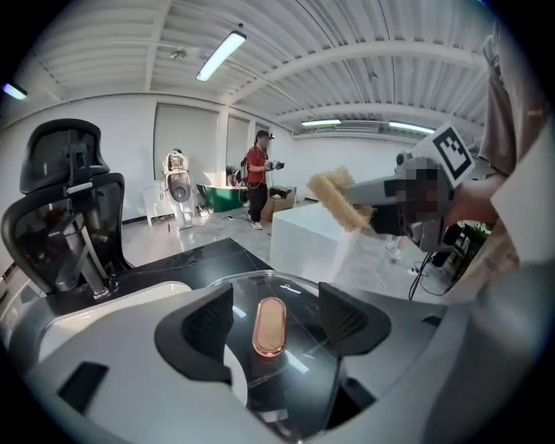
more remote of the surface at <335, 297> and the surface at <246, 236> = surface at <246, 236>
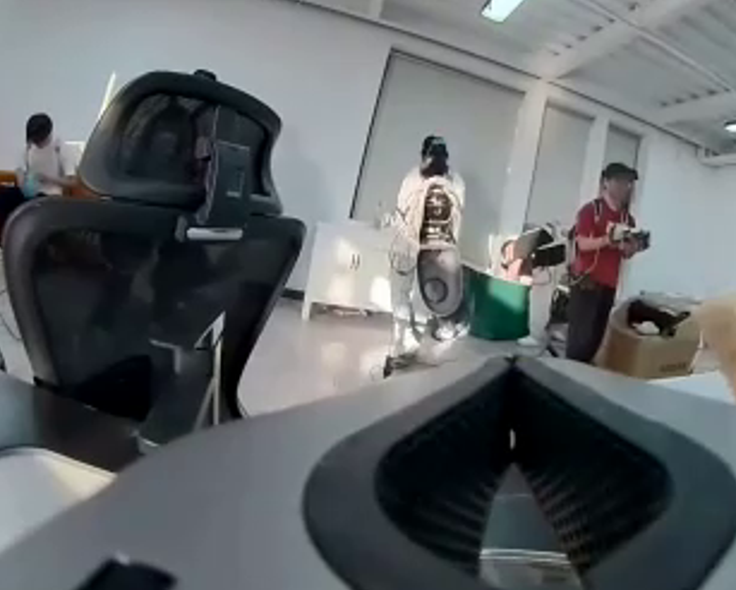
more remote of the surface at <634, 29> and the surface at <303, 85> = surface at <303, 85>
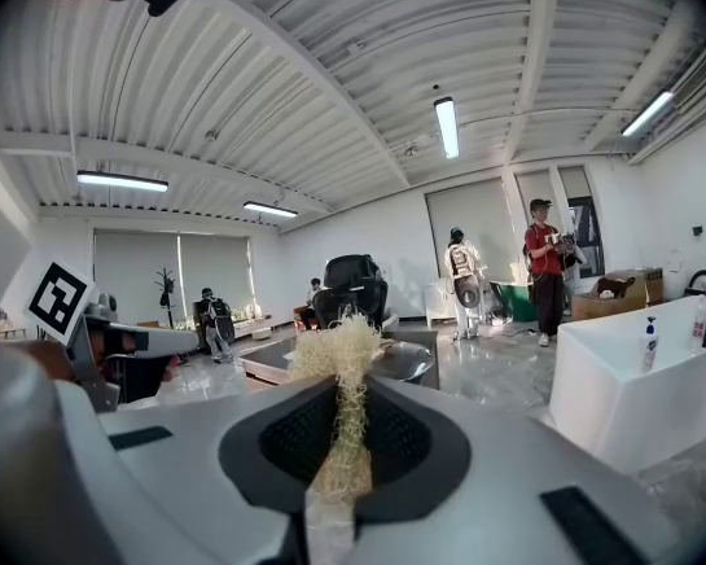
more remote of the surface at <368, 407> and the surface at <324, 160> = surface at <324, 160>
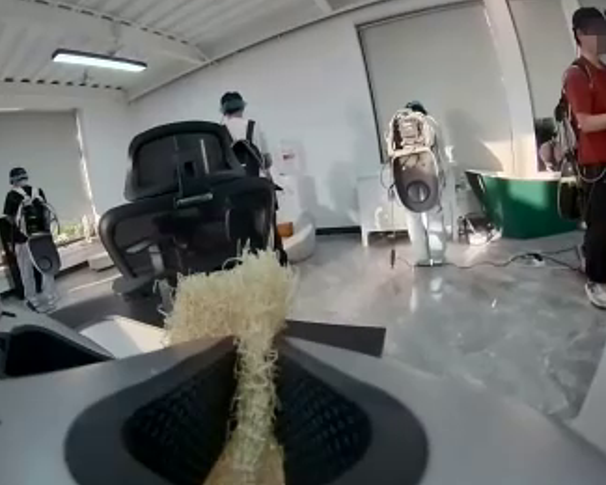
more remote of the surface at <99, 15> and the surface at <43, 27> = surface at <99, 15>
